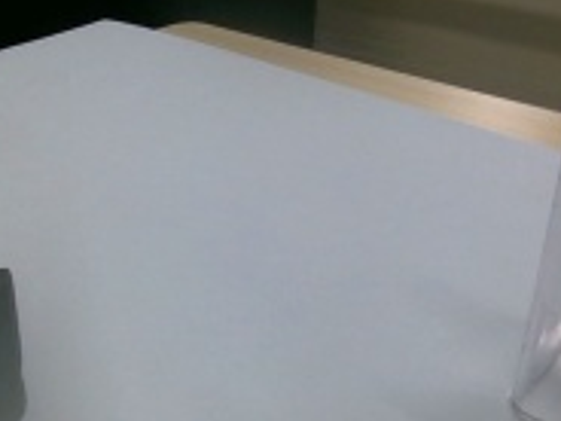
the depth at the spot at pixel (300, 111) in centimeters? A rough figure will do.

44

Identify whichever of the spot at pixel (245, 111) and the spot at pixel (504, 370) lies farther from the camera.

spot at pixel (245, 111)

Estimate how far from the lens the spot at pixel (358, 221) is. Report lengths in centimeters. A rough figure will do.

32

